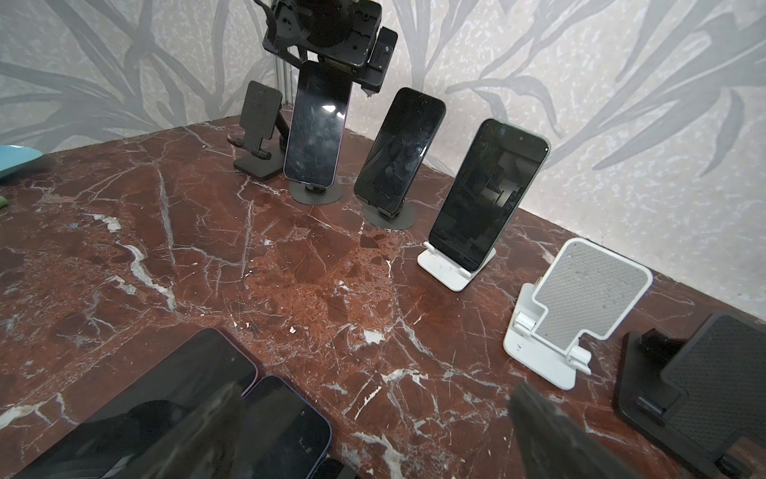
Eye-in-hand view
Say whether the arm needs to shift left or right to align with the purple phone.
=> Left
What's the z-distance of the purple phone from the camera in inches?
=> 14.4 in
